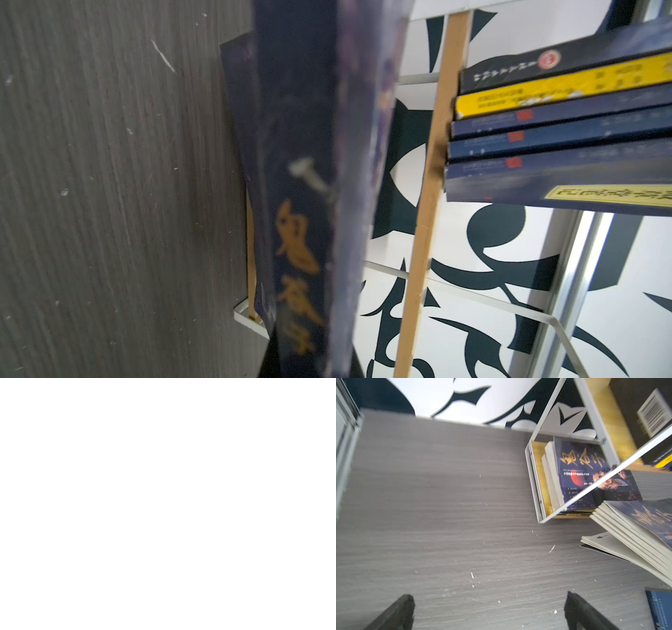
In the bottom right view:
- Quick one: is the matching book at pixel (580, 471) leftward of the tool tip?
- No
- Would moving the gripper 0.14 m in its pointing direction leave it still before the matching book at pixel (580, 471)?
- Yes
